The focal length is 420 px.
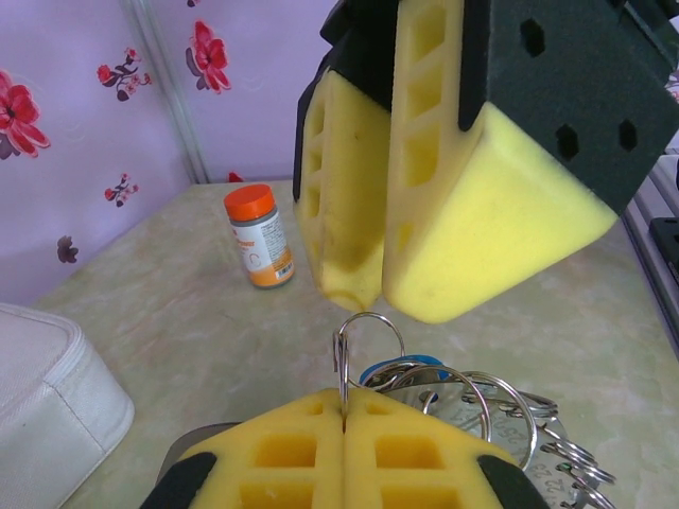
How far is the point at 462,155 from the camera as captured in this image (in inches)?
2.52

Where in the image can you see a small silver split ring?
(366, 339)

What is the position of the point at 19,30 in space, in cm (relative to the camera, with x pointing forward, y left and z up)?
(55.4, 42.8, 30.0)

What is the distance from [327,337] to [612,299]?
0.849 feet

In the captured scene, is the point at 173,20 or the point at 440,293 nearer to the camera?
the point at 440,293

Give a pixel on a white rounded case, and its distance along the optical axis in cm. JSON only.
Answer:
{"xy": [44, 382], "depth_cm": 27.7}

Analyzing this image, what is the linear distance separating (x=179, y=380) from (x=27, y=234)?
365mm

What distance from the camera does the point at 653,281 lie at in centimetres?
38.2

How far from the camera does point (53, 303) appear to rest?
538mm

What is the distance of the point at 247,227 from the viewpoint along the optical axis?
17.12 inches

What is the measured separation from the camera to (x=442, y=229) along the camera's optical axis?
0.069 meters

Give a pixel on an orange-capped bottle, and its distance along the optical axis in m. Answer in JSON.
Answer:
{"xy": [260, 237], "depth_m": 0.441}

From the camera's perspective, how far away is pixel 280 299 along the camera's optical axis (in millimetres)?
457

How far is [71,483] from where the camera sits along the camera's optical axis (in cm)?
29.5

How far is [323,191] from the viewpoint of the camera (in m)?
0.111

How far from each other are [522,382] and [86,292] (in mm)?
529

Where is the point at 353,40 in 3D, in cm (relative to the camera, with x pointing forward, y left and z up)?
(11.6, -0.4, 5.9)

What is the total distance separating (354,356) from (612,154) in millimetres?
316

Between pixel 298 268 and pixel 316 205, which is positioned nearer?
pixel 316 205
